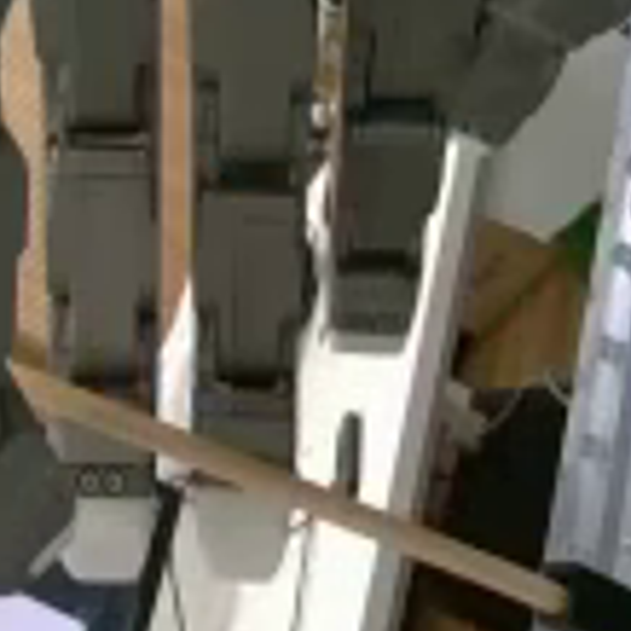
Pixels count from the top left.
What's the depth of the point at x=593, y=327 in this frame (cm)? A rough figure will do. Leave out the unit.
27

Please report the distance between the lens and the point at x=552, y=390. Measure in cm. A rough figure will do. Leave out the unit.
88

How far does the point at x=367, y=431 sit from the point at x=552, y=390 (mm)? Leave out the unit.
331

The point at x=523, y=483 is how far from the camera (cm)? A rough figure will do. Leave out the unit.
87

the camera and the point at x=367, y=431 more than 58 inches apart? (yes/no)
no

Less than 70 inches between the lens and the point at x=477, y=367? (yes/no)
no

